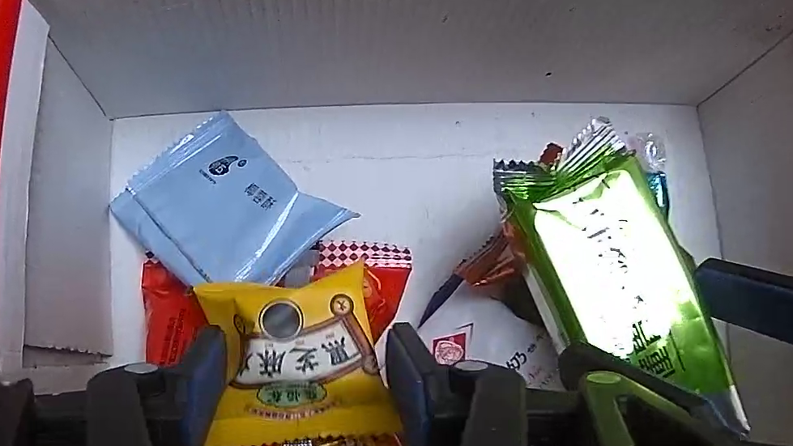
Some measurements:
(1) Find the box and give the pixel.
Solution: <395, 12>
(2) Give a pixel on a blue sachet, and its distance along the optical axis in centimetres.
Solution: <223, 206>, 20.8 cm
